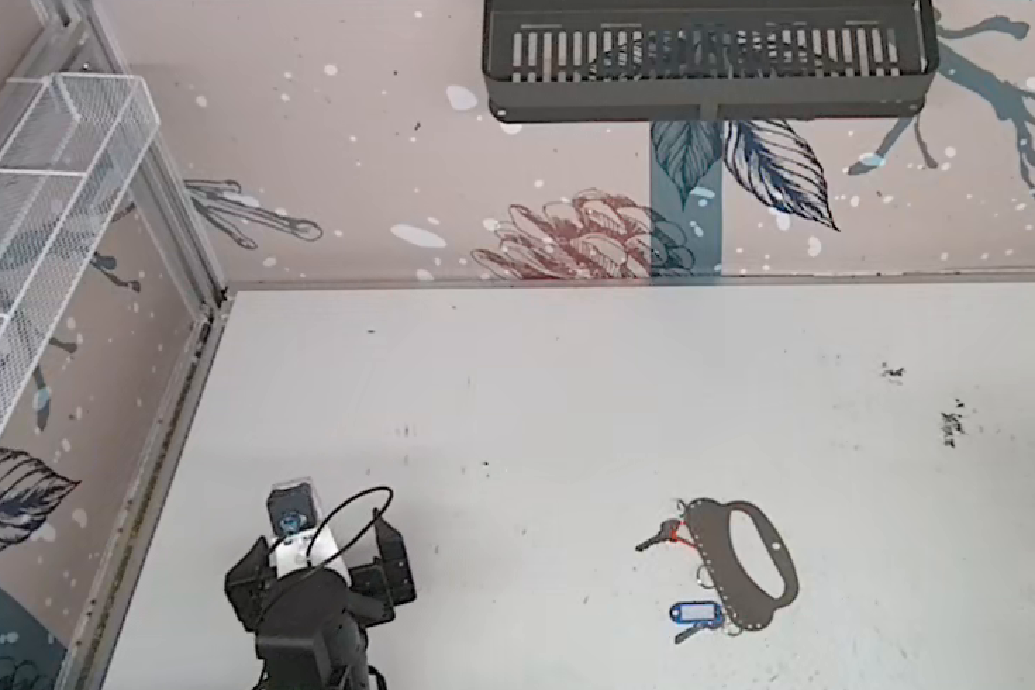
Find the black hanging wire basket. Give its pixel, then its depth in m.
(638, 44), 1.107 m
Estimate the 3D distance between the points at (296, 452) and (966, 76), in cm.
82.5
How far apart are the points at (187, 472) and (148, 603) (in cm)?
15.5
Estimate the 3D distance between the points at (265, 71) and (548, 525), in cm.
56.4
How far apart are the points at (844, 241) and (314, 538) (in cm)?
74.8
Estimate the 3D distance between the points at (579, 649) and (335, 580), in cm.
31.5
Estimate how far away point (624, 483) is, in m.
1.058
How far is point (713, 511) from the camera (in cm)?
103.7
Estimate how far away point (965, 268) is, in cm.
129.3
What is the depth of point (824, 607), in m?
0.973
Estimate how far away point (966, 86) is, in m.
1.101
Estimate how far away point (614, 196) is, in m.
1.219
